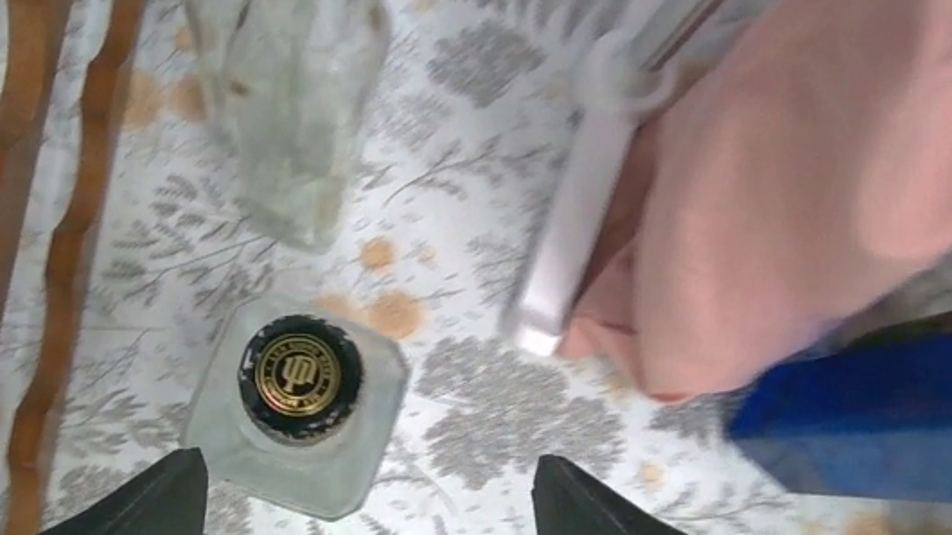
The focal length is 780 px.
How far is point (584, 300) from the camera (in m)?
0.443
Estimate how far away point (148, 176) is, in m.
0.452
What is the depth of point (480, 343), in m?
0.465
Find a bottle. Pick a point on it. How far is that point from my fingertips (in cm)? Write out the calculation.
Where the fingertips would meet: pixel (373, 470), depth ≈ 14.9 cm
Bottle: pixel (309, 42), depth ≈ 25.8 cm
Ahead = object depth - fingertip depth = 25.8 - 14.9 = 10.9 cm
Right of the fingertips ≈ -2.3 cm
Down from the fingertips ≈ -12.9 cm
Straight-line distance = sqrt(ahead^2 + right^2 + down^2) = sqrt(10.9^2 + (-2.3)^2 + (-12.9)^2) = 17.0 cm
